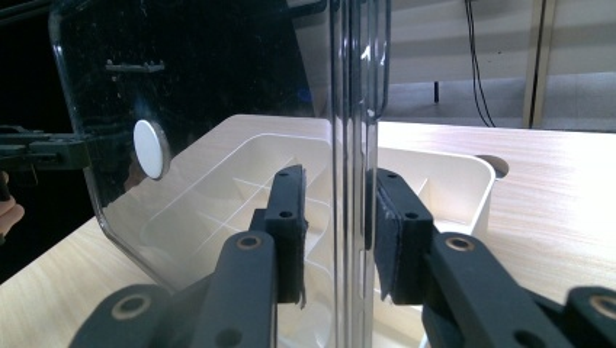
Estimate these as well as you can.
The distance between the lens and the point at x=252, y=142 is 149 mm.
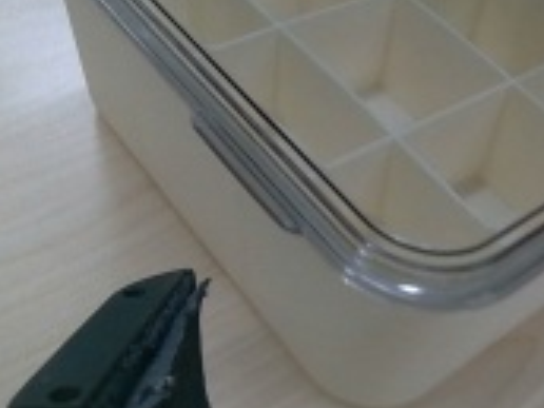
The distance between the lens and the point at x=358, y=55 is 285 mm.
